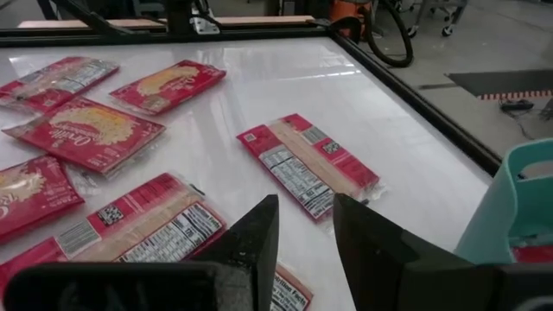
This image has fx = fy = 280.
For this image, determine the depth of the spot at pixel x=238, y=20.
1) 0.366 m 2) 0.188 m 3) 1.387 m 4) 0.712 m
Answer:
4
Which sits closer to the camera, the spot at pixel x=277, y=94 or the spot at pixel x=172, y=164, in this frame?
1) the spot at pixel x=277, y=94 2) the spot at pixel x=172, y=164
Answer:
2
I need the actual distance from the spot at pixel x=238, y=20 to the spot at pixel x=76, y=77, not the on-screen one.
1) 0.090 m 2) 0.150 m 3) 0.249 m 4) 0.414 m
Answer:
4
